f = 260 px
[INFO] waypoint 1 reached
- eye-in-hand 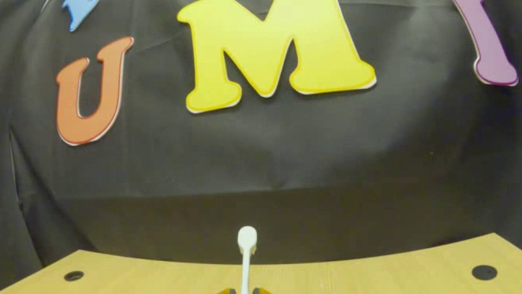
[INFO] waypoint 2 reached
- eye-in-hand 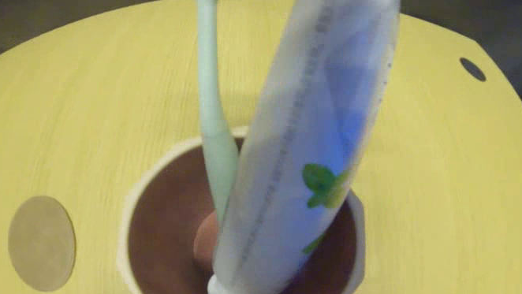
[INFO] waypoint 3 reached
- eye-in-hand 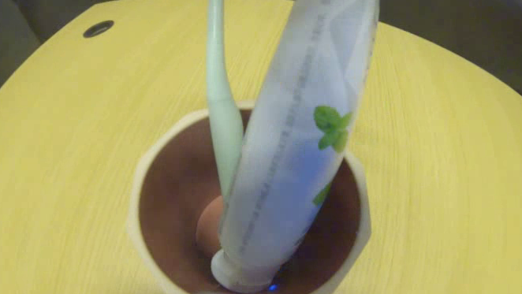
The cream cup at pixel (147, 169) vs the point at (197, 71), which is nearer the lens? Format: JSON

{"answer": "cream cup at pixel (147, 169)"}

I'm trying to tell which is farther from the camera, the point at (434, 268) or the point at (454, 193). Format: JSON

{"answer": "point at (454, 193)"}

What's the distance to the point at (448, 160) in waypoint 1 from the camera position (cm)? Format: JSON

{"answer_cm": 35.5}

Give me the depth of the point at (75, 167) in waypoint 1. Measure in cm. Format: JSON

{"answer_cm": 52.0}

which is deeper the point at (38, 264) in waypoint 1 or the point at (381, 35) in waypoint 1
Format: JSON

{"answer": "point at (38, 264) in waypoint 1"}

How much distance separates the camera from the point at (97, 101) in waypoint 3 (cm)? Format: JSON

{"answer_cm": 23.5}

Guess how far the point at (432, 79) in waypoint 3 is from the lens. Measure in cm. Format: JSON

{"answer_cm": 28.9}

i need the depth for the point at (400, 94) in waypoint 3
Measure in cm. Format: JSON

{"answer_cm": 26.3}

